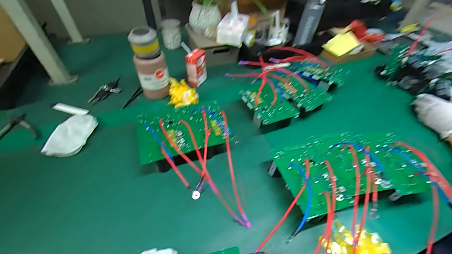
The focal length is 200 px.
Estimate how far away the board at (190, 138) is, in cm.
45.6
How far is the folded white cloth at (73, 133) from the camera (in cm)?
51.8
